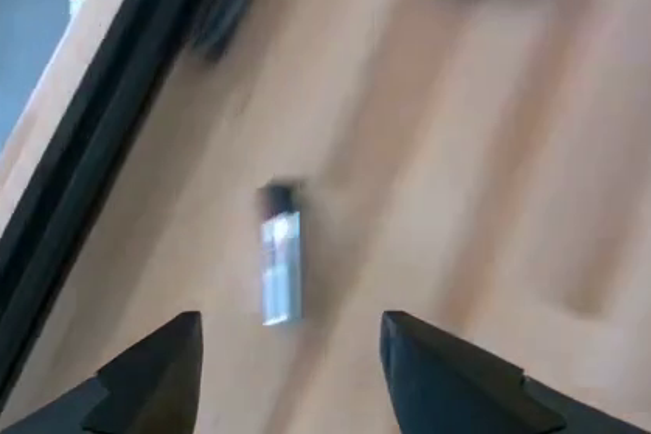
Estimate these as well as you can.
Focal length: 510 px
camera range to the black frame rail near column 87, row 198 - 6.7 inches
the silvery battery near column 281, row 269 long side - 2.0 inches
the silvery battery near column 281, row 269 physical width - 0.6 inches
